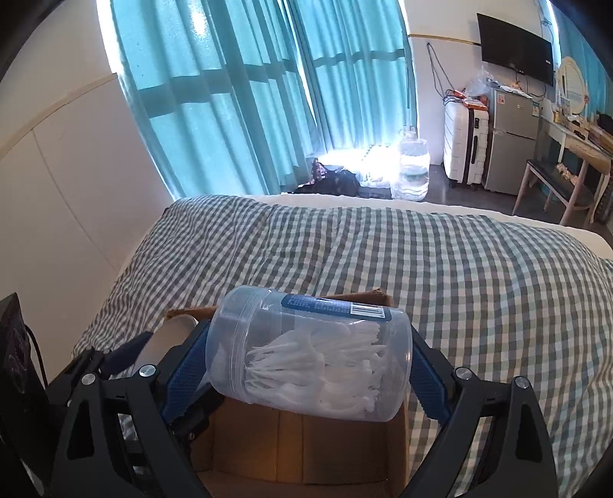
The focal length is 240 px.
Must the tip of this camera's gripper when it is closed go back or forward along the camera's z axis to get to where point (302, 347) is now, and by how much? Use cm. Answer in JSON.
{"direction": "back", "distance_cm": 4.0}

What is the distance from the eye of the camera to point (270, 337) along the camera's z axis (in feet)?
0.302

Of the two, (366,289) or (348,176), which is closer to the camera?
(366,289)

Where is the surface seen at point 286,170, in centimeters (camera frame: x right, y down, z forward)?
(-13.8, -61.3, 158.9)

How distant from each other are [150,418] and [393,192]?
1714mm

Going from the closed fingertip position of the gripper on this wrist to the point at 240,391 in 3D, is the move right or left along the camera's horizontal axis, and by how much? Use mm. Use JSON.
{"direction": "left", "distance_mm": 30}

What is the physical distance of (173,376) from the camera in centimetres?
6.6

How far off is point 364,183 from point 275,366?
70.88 inches

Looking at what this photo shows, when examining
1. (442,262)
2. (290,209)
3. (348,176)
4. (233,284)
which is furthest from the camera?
(348,176)

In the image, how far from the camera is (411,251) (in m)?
0.311

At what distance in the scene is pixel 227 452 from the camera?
188 mm

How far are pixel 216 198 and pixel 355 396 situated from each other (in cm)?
58.5

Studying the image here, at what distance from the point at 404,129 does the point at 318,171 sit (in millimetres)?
857

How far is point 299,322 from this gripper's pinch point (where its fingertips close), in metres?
0.036

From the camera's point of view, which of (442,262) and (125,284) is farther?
(125,284)

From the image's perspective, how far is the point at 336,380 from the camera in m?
0.084

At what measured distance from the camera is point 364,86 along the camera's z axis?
1.582m

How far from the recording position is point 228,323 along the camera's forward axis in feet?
0.309

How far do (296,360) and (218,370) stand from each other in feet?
0.114

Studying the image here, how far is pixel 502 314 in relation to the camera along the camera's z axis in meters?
0.188

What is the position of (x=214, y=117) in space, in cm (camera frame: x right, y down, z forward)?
(-42.3, -64.4, 89.7)

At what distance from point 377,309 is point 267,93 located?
155.0 centimetres

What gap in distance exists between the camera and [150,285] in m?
0.380

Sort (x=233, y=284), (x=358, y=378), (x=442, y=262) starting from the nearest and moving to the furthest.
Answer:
1. (x=358, y=378)
2. (x=442, y=262)
3. (x=233, y=284)

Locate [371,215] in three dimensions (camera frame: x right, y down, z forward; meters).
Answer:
(0.112, -0.071, 0.394)

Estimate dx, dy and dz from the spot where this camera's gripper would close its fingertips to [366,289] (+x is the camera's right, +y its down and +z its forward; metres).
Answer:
(0.074, 0.004, 0.160)

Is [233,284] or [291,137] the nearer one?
[233,284]
